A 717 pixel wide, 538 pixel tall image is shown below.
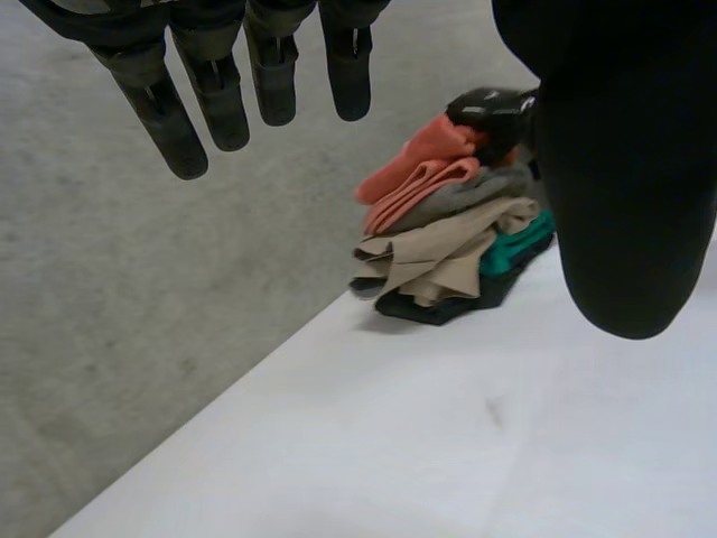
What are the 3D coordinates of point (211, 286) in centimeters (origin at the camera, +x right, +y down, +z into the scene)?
(-25.5, 2.3, 75.4)

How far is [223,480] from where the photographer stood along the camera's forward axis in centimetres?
47.2

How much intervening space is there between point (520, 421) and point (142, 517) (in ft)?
1.378

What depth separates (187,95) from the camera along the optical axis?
30.41 inches

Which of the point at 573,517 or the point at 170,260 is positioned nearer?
the point at 573,517

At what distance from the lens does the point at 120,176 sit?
2.218 feet

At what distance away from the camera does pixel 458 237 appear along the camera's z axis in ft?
1.783

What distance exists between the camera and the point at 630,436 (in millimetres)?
293

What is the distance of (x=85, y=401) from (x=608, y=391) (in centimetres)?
63.5

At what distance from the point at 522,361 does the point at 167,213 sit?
1.928ft

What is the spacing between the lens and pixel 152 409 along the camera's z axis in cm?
66.0

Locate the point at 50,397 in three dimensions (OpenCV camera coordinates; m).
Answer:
(-0.408, 0.165, 0.576)

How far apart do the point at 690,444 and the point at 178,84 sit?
84.1cm

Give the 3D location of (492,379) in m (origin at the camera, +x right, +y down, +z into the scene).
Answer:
(0.127, 0.102, 0.420)

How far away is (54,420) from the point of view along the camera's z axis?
57.4cm

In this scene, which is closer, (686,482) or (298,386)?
(686,482)

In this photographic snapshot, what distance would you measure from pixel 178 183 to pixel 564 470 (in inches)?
27.18

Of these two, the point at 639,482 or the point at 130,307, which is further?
the point at 130,307

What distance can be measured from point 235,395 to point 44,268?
1.063 ft

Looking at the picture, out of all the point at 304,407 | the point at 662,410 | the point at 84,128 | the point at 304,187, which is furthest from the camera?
the point at 304,187

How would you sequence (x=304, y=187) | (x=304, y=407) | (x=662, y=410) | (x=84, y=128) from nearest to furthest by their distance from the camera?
(x=662, y=410) → (x=304, y=407) → (x=84, y=128) → (x=304, y=187)

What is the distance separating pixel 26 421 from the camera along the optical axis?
1.821 feet

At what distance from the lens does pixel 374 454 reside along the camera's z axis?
397mm
